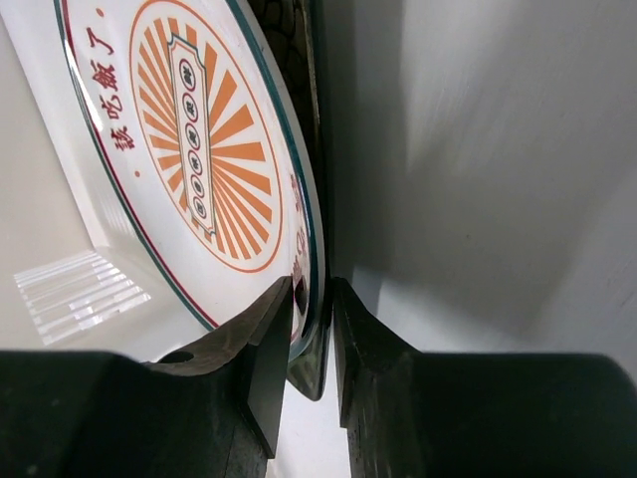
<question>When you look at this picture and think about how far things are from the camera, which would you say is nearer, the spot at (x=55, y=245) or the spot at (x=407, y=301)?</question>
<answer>The spot at (x=407, y=301) is in front.</answer>
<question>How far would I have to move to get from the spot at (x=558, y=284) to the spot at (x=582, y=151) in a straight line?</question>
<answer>I get 1.3in.</answer>
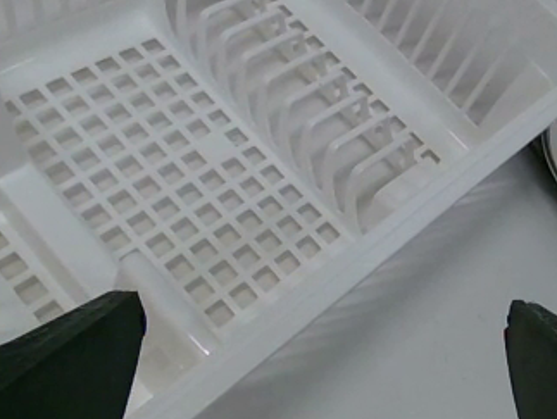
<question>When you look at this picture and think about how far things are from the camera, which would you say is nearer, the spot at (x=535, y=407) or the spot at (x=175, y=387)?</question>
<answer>The spot at (x=535, y=407) is in front.</answer>
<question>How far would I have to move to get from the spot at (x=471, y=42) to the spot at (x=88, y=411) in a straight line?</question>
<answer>I get 18.0in.</answer>
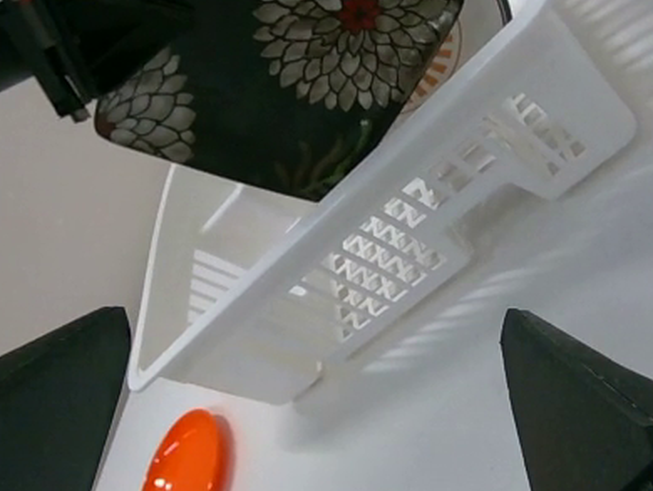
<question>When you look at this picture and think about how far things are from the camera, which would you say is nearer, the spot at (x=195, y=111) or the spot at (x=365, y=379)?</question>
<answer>The spot at (x=195, y=111) is in front.</answer>
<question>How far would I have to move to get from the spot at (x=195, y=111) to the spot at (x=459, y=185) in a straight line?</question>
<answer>I get 7.0in.</answer>
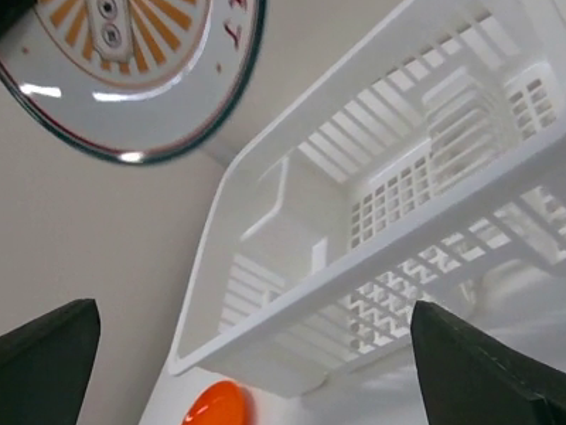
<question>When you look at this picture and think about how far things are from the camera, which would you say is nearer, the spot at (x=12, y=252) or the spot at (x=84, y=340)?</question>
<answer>The spot at (x=84, y=340) is in front.</answer>
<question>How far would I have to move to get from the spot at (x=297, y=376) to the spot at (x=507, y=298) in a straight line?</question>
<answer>I get 8.5in.</answer>
